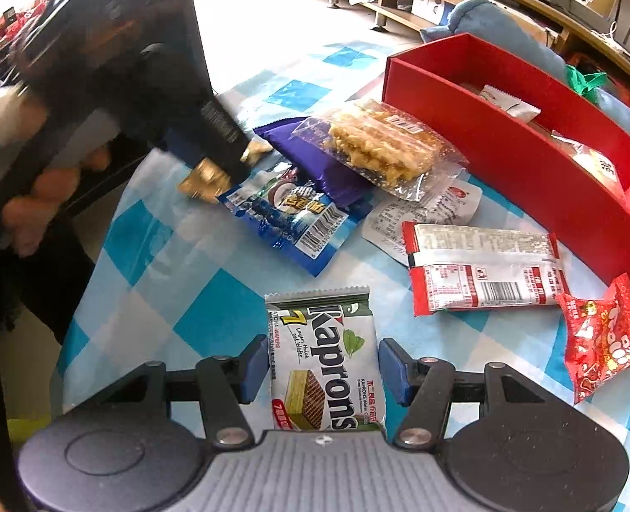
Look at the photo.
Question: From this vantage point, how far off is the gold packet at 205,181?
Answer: Its depth is about 22.3 cm.

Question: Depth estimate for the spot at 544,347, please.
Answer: Looks like 15.8 cm.

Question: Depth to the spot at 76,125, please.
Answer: It's roughly 10.1 cm from the lens.

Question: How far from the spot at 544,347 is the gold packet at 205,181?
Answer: Best guess: 26.9 cm.

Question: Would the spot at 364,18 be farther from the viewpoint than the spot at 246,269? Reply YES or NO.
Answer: YES.

